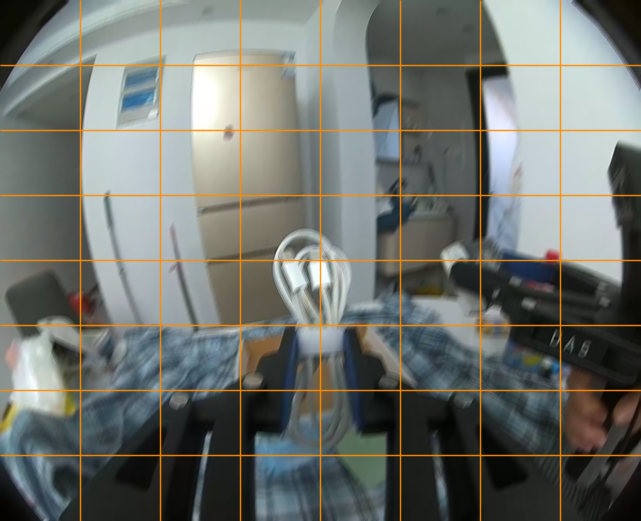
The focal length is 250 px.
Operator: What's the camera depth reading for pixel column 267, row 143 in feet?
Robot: 3.4 ft
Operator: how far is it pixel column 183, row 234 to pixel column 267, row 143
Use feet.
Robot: 2.8 ft
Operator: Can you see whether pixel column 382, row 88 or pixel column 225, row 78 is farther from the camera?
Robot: pixel column 382, row 88
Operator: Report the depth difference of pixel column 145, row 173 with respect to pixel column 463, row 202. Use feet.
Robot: -2.0 ft
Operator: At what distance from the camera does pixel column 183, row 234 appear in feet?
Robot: 4.7 ft
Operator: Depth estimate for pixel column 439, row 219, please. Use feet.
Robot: 5.5 ft
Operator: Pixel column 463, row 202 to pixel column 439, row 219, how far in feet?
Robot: 1.4 ft
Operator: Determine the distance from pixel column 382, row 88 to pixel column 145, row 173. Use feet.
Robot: 6.4 ft
